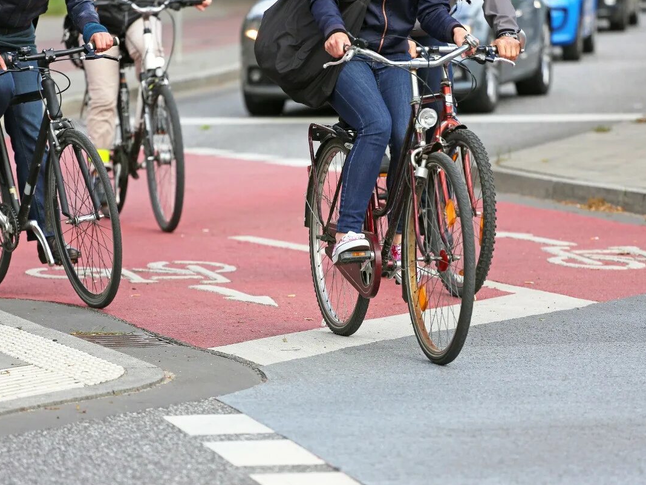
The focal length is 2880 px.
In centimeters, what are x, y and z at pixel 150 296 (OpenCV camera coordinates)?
(-85, 26, 1412)

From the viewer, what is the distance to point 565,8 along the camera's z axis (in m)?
41.4

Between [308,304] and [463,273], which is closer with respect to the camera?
[463,273]

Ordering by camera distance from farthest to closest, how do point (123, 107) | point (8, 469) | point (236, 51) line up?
point (236, 51) > point (123, 107) > point (8, 469)

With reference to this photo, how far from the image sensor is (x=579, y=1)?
41.7 m

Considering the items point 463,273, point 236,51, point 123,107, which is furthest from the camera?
point 236,51

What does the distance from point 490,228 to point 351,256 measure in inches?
44.5

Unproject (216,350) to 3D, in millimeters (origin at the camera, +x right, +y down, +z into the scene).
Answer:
(-432, 435, 11630)

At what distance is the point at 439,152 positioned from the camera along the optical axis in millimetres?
10636

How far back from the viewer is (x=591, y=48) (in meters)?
45.1

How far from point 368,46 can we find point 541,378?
1888 millimetres

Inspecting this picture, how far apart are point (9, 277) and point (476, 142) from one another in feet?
17.6

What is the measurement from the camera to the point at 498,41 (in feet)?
35.9

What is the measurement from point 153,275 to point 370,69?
3.89 m

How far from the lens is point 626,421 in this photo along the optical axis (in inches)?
369

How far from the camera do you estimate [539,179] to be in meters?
21.1

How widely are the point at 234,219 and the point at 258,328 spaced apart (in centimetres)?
700

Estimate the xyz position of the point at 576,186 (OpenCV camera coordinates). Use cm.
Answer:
(180, -40, 2043)

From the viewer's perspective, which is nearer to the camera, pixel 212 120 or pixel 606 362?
pixel 606 362

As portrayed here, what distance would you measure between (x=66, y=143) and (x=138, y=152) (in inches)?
221

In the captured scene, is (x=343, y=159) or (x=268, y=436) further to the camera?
(x=343, y=159)

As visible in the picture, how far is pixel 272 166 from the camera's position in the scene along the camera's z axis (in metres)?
24.6

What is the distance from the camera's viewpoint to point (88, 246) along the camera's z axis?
13424 millimetres
